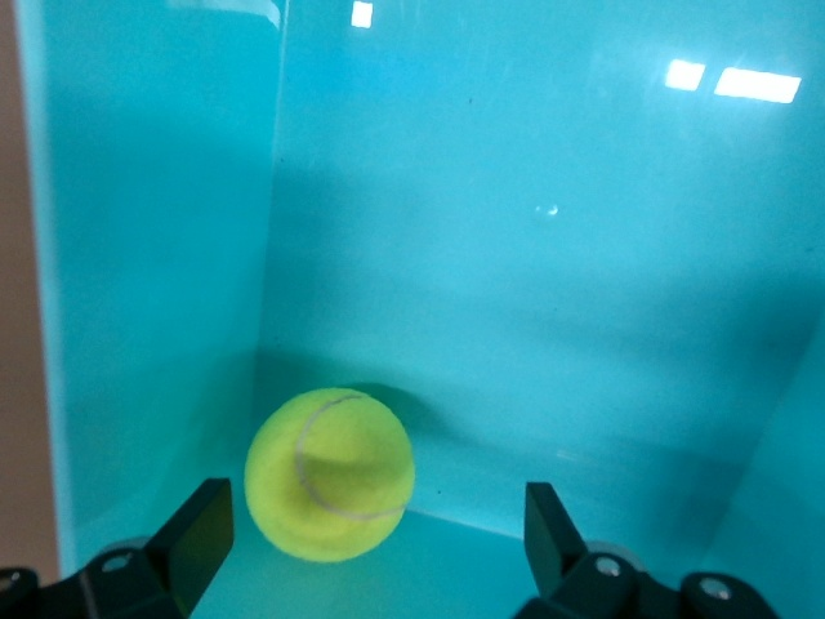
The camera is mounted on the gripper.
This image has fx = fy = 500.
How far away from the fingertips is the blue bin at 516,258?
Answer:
3.9 inches
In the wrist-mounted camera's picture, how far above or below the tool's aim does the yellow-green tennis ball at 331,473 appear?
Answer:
0.1 inches up
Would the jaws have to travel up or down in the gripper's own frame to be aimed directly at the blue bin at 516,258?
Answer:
up
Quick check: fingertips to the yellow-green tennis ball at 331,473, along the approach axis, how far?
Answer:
0.4 inches
